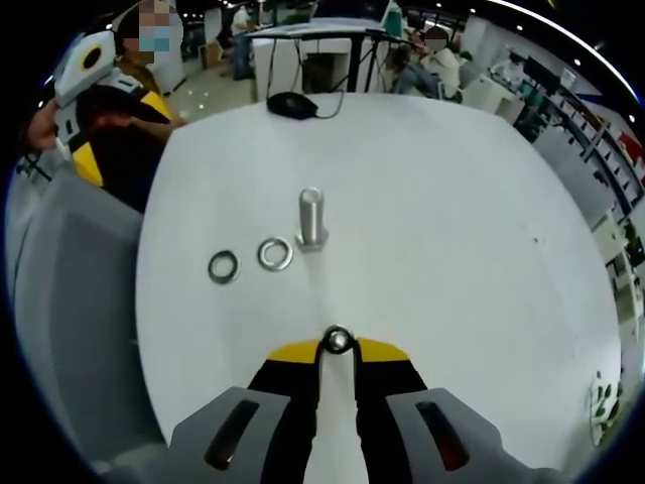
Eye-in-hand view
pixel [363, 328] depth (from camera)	7.0 inches.
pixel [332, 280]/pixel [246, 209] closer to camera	Pixel [332, 280].
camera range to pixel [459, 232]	9.3 inches.
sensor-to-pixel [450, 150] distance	13.0 inches.
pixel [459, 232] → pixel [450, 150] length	7.9 inches.
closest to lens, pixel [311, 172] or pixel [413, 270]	Pixel [413, 270].
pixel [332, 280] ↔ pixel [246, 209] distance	5.1 inches.
